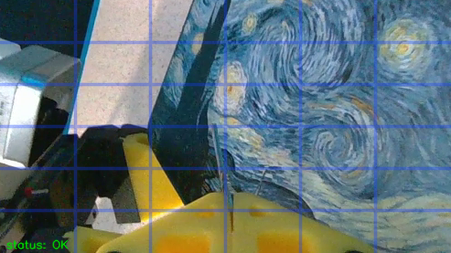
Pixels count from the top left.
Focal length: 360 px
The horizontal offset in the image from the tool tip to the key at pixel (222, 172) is 0.4 cm left.
